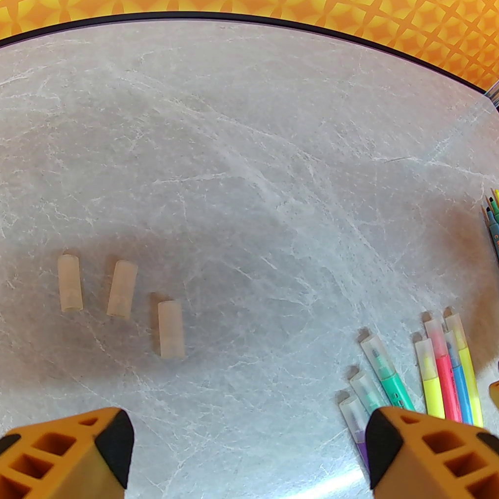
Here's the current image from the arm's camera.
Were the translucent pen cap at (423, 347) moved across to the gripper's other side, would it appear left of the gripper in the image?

Yes.

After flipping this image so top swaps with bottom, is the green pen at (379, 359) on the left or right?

Right.

